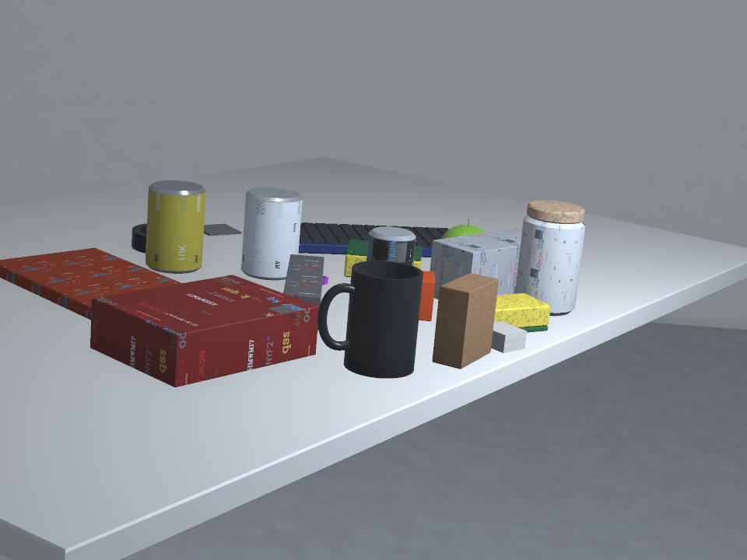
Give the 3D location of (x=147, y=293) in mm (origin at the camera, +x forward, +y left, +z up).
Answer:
(1504, 246, -15)

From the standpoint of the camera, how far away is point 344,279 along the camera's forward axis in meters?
1.84

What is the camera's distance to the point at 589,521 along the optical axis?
3342 millimetres

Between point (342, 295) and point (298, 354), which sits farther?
point (342, 295)

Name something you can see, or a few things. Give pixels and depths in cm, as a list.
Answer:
- box (203, 329): 139.9 cm

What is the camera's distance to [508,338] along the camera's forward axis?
1592 millimetres

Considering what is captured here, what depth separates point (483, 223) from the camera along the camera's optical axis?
2252 mm

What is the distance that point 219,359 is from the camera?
56.08 inches

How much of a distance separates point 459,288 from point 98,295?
1.419ft

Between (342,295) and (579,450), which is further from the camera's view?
(579,450)

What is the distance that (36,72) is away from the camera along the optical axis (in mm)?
4802

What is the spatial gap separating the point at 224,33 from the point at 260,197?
3.11m

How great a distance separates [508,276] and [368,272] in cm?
33.5

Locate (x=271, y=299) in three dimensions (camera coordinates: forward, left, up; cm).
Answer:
(152.1, 11.2, -2.2)

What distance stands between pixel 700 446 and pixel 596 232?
5.946ft

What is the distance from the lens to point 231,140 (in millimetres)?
4876

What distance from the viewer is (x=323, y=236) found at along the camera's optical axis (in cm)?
200.1

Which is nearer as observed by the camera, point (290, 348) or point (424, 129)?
point (290, 348)
